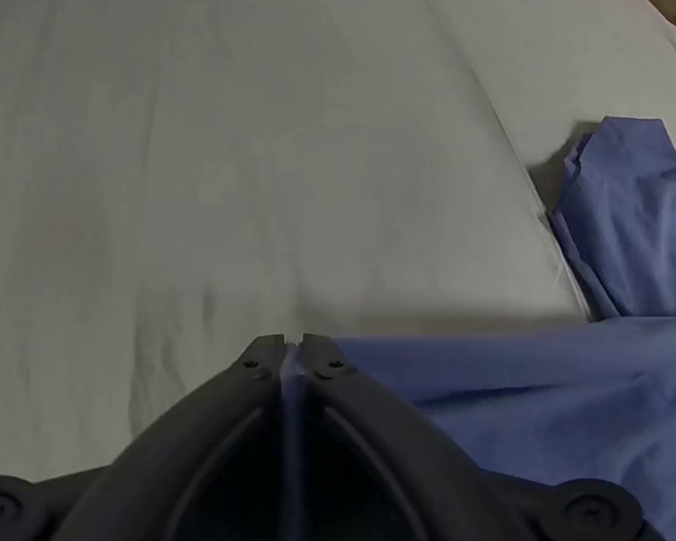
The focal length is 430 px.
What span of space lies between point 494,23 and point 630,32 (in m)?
0.184

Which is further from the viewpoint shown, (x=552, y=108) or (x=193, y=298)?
(x=552, y=108)

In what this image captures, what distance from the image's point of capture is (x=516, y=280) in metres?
0.209

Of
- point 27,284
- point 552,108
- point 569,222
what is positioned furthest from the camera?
point 552,108

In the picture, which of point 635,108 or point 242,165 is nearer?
point 242,165

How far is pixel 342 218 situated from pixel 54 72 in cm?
23.7

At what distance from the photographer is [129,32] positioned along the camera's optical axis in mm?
260

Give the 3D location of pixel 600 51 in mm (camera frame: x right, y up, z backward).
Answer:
(245, 178, -303)

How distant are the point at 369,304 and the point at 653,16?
1.637ft

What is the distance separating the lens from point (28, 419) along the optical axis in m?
0.159

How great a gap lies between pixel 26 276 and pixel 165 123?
4.76 inches

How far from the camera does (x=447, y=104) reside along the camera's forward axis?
25.3 cm

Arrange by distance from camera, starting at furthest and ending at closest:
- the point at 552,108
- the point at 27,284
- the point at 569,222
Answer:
the point at 552,108 > the point at 569,222 > the point at 27,284

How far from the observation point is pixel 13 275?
182 millimetres

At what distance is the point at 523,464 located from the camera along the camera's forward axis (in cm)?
17.1

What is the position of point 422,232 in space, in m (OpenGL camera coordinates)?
(0.043, 0.018, -0.216)

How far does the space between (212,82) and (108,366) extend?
0.594 feet

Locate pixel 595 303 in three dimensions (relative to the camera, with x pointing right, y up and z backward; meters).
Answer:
(0.138, -0.025, -0.207)

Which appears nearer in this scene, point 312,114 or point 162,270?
point 162,270

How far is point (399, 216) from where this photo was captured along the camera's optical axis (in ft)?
0.716

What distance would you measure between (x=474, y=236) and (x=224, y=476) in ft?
0.586

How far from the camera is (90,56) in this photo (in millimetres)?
246

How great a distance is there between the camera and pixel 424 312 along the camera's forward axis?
200 millimetres
